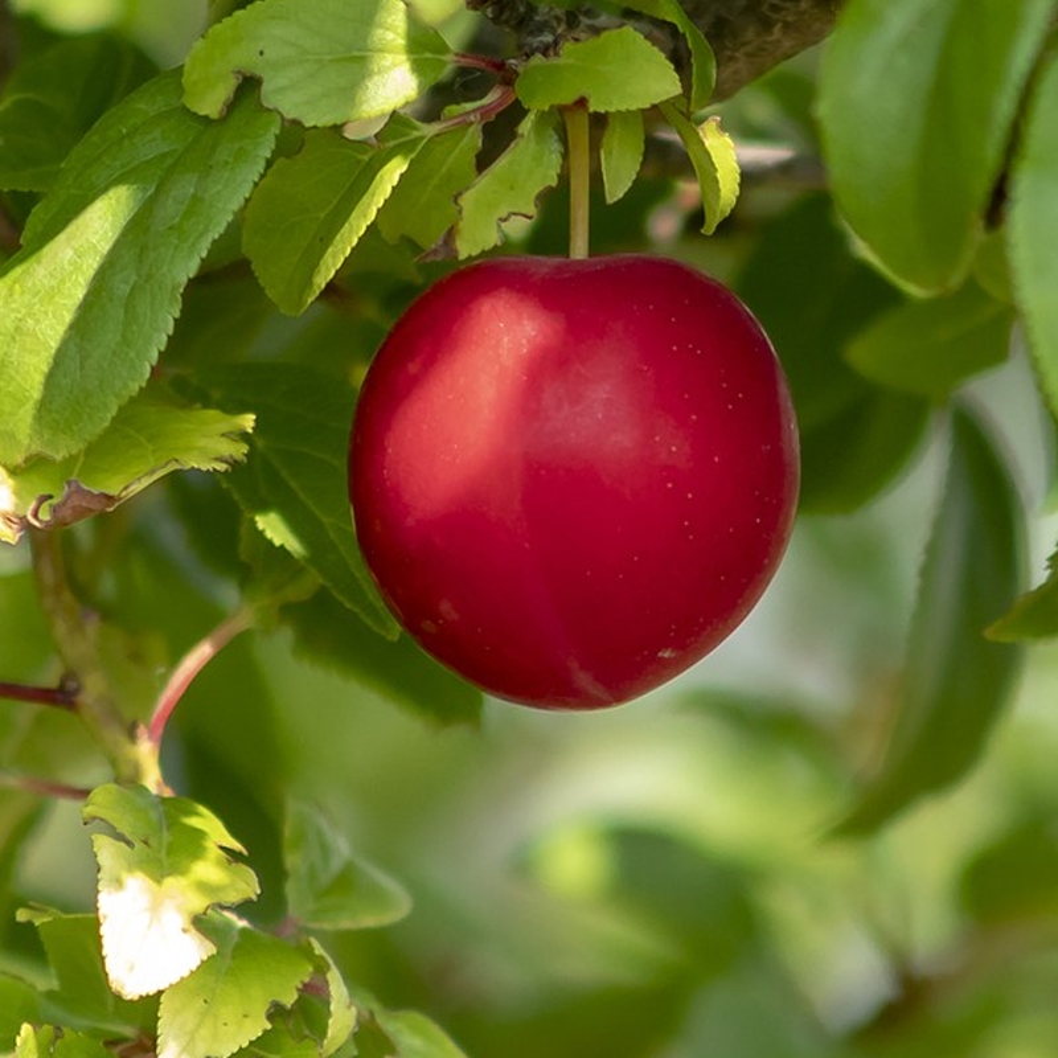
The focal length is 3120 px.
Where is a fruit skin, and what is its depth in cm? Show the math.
Position in the image: (571, 474)
Opposite edges: (472, 680), (679, 263)
Size in pixels = sqrt((679 - 472)^2 + (680 - 263)^2) = 466 px
True size ≈ 3.7 cm
Distance = focal length * true size / size in pixels = 3120 * 3.7 / 466 = 24.8 cm
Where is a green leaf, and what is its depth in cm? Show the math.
Position in the image: (954, 636)
Opposite edges: (882, 823), (989, 442)
Size in pixels = sqrt((989 - 882)^2 + (823 - 442)^2) = 396 px
True size ≈ 4.6 cm
Distance = focal length * true size / size in pixels = 3120 * 4.6 / 396 = 36.2 cm
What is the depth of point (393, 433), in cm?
25.2
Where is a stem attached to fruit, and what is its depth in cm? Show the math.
Position in the image: (578, 177)
Opposite edges: (577, 103), (579, 258)
Size in pixels = sqrt((579 - 577)^2 + (258 - 103)^2) = 155 px
True size ≈ 1.3 cm
Distance = focal length * true size / size in pixels = 3120 * 1.3 / 155 = 26.2 cm
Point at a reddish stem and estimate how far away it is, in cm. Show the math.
Position in the image: (193, 669)
Opposite edges: (147, 737), (246, 609)
Size in pixels = sqrt((246 - 147)^2 + (737 - 609)^2) = 162 px
True size ≈ 1.5 cm
Distance = focal length * true size / size in pixels = 3120 * 1.5 / 162 = 28.9 cm
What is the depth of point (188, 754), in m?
0.383
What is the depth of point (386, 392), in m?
0.253
